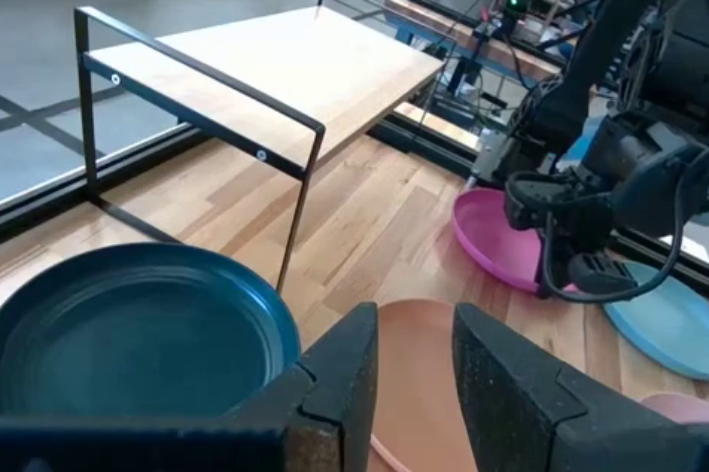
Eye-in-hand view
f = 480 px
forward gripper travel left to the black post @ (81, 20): 276 mm.
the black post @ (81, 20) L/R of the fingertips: Left.
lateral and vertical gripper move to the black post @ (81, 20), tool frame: Left 222 mm, up 87 mm.
